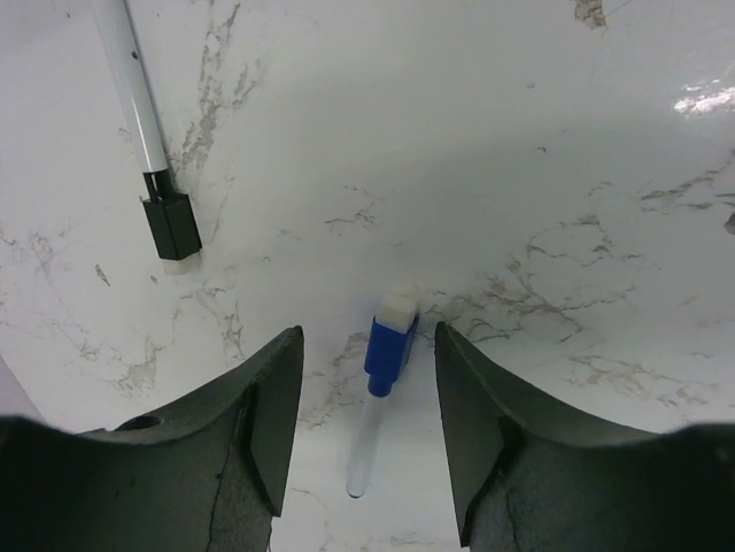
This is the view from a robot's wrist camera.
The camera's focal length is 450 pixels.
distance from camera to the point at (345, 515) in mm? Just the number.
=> 229
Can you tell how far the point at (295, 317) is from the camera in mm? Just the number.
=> 177
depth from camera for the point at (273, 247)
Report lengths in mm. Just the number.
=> 165
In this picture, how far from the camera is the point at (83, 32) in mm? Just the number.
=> 156
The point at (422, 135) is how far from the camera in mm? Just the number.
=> 124
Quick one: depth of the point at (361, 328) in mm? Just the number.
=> 166
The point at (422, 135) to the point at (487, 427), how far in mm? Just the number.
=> 79
